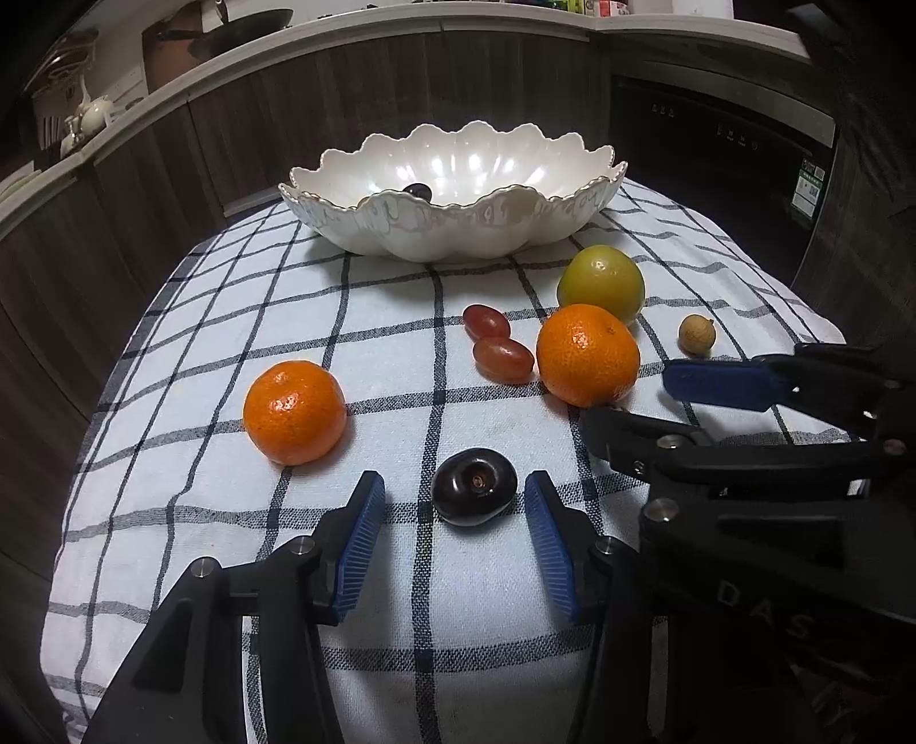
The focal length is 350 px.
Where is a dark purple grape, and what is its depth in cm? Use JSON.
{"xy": [475, 484], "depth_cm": 10.5}
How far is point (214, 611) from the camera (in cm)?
4.9
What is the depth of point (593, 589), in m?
0.061
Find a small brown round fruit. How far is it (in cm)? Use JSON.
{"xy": [698, 332], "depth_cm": 15.1}
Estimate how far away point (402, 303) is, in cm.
20.7
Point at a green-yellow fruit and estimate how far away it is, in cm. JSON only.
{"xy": [602, 277], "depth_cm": 14.9}
